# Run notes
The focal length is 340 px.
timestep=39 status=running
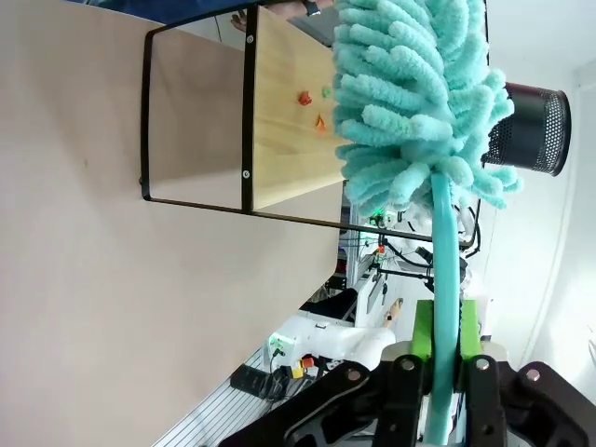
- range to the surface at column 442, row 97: 12.9 cm.
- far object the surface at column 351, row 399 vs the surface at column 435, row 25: The surface at column 435, row 25.
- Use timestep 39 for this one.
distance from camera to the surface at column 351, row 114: 14.6 cm.
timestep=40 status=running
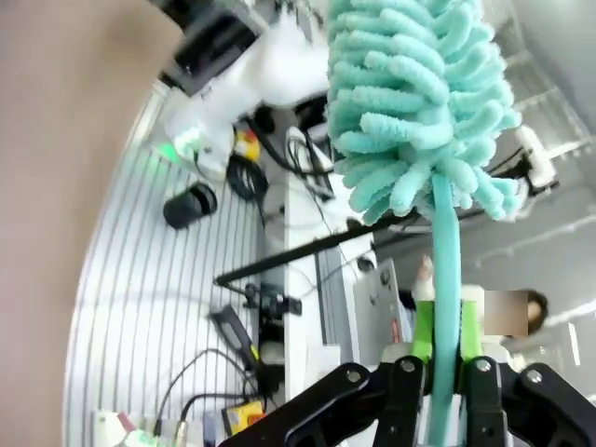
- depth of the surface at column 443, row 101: 12.5 cm.
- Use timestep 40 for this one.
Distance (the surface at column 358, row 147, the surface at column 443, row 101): 4.2 cm.
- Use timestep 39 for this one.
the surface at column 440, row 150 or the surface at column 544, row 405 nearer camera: The surface at column 544, row 405.
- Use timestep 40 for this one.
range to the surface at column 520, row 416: 7.9 cm.
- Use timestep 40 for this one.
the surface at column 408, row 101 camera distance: 12.6 cm.
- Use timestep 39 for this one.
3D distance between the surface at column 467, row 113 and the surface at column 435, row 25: 4.6 cm.
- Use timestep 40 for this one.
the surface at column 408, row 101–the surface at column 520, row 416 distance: 12.4 cm.
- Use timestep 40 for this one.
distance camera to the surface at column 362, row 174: 14.5 cm.
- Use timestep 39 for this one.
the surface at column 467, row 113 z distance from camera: 13.2 cm.
